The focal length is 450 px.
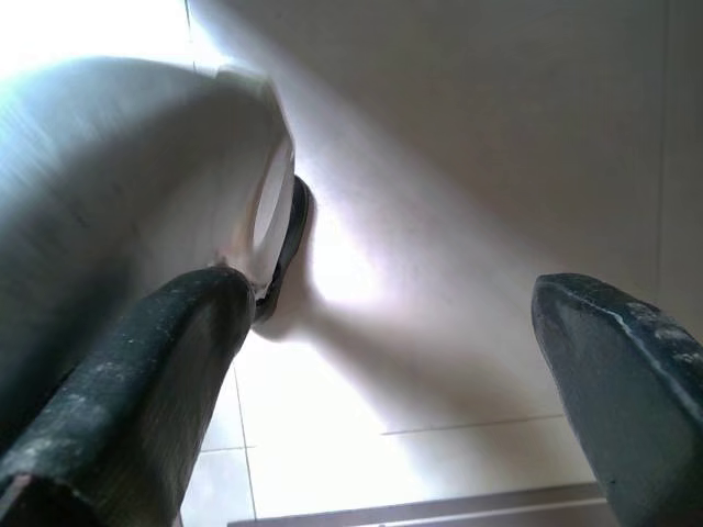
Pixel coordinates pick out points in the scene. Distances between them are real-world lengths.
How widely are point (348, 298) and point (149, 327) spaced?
0.521 metres

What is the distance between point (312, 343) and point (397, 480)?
0.784 ft

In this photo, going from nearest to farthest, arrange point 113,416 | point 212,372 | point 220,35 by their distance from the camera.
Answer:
point 113,416 < point 212,372 < point 220,35

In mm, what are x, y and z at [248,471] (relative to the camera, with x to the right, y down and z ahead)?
(-139, 294, 615)

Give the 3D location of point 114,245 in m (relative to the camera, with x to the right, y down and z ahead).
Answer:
(-0.047, -0.003, 0.089)

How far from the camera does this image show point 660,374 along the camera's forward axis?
0.061 meters

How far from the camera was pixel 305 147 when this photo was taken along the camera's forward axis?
55.3 centimetres

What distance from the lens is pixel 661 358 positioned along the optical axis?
0.062m

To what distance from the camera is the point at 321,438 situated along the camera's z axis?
0.616 m

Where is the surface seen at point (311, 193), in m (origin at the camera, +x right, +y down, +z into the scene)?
(-0.047, -0.083, 0.561)

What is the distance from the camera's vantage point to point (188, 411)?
70 millimetres

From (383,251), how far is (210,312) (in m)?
0.505

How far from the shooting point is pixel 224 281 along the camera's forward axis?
8.6 cm

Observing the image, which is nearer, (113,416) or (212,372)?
(113,416)

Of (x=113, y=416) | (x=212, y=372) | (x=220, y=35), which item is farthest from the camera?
(x=220, y=35)

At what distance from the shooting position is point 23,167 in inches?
3.24

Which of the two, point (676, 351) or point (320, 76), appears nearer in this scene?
point (676, 351)

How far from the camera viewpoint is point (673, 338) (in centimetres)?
6.4

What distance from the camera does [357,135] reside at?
55.1cm

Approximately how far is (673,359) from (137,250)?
3.80 inches

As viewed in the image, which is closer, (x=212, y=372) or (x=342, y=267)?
(x=212, y=372)

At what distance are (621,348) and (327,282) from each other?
20.39 inches

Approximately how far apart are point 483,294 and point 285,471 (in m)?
0.368
